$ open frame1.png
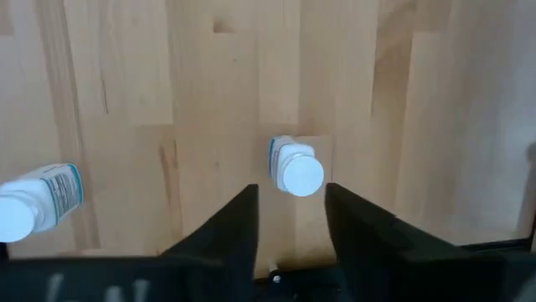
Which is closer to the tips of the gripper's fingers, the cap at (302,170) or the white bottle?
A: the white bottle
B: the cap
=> B
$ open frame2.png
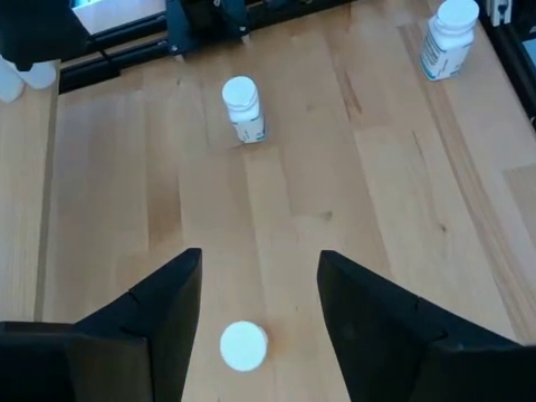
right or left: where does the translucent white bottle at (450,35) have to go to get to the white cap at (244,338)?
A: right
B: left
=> B
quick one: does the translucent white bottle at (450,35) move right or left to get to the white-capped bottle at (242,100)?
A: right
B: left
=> B
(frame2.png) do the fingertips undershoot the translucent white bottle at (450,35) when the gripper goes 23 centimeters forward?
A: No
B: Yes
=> B
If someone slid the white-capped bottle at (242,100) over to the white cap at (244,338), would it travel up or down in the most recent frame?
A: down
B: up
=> A
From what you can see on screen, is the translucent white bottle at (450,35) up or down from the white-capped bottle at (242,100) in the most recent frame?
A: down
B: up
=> B
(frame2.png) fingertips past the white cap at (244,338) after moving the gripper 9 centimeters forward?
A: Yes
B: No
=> B
